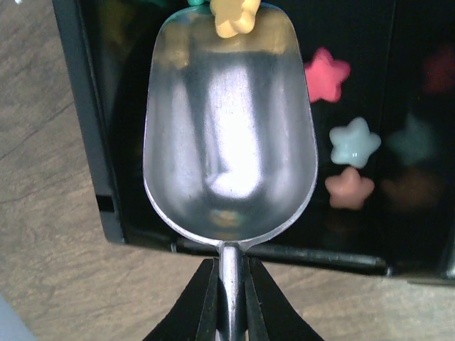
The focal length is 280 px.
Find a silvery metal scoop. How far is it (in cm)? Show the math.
Location: (231, 153)
Edges: (143, 175), (316, 171)
Span in the image = √((316 − 143)² + (175 − 171)²) = 173 px
Actual span ≈ 5.9 cm
Distance = focal length × actual span / span in the image = 280 × 5.9 / 173 = 9.5 cm
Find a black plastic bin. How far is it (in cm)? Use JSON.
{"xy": [389, 39], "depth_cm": 12.6}
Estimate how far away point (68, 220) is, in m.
0.219
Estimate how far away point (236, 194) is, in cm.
9.7
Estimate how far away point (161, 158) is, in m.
0.099
